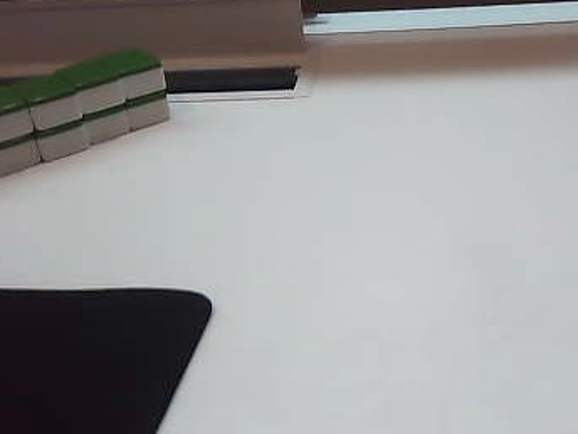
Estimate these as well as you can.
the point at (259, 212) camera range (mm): 468
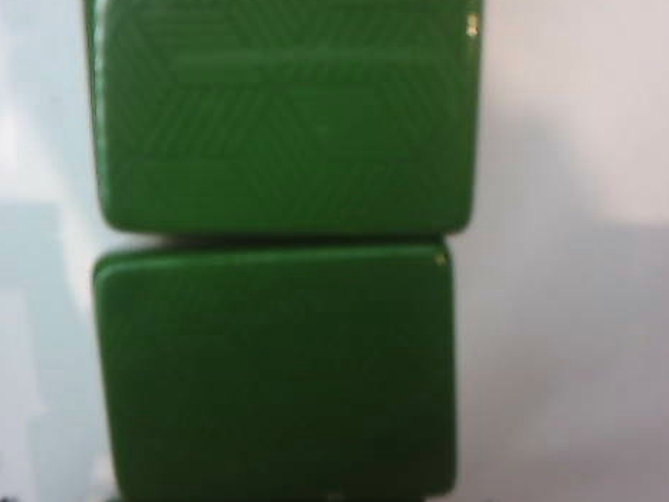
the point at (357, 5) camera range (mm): 70
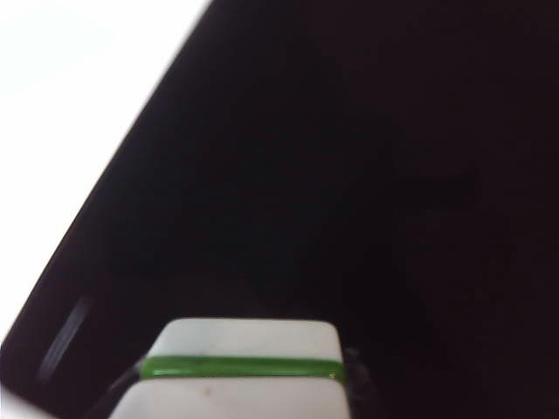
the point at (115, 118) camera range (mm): 160
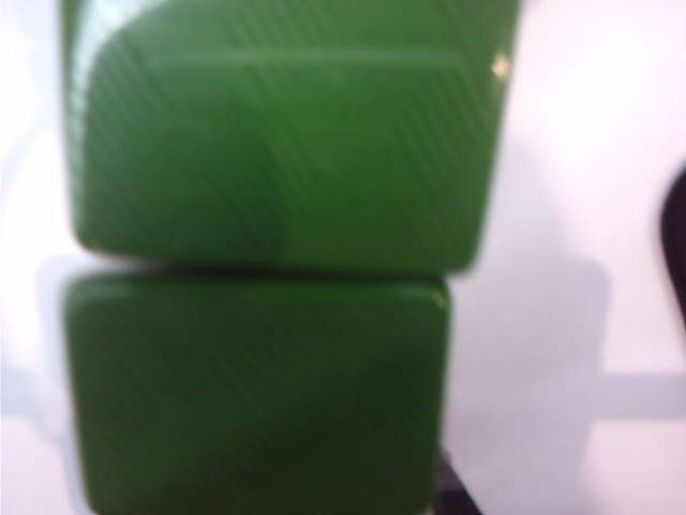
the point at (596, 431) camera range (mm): 106
